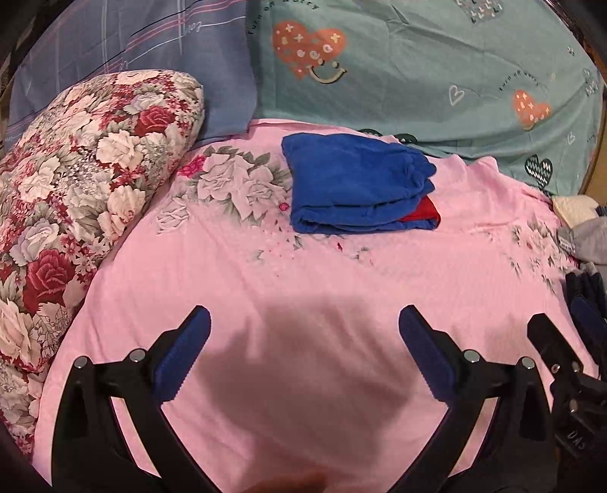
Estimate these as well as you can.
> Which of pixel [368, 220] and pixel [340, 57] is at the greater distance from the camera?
pixel [340, 57]
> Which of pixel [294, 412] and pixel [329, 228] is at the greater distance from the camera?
pixel [329, 228]
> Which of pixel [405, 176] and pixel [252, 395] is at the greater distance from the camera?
pixel [405, 176]
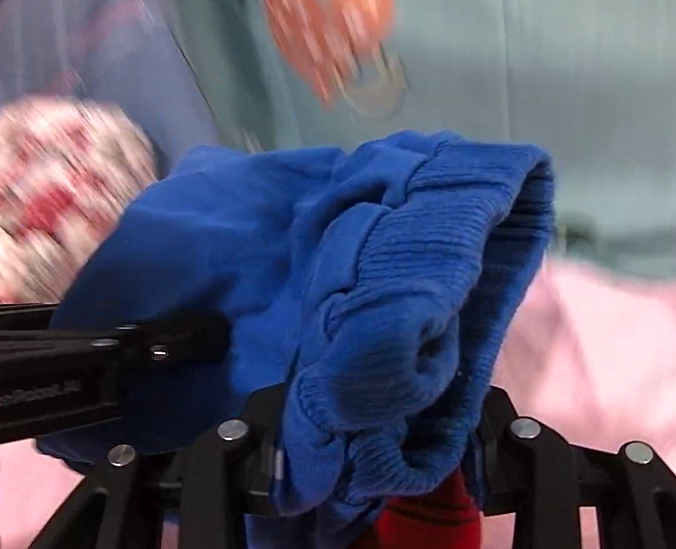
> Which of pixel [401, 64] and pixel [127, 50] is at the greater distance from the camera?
pixel [127, 50]
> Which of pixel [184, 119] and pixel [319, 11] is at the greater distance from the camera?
pixel [184, 119]
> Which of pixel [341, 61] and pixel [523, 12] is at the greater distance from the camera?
pixel [341, 61]
